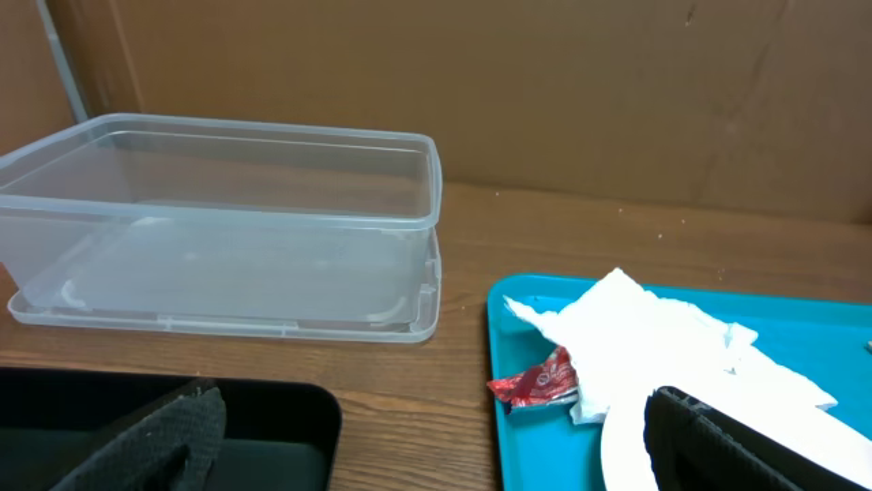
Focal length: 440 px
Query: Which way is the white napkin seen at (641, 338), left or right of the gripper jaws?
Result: right
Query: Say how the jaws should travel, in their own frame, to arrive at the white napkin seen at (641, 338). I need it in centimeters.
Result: 15.3 centimeters to the right, then 13.7 centimeters down, then 19.9 centimeters forward
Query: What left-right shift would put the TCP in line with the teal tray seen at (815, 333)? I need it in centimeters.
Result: 33.4 centimeters to the right
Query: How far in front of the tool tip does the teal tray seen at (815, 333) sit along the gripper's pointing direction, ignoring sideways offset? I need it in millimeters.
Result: 244 millimeters
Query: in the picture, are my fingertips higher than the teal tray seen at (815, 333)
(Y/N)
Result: N
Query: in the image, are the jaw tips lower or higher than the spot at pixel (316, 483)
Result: higher
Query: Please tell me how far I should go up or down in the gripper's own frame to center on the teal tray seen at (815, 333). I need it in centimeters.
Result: 16.7 centimeters down
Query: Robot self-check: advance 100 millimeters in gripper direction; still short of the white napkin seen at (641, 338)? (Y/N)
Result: Y
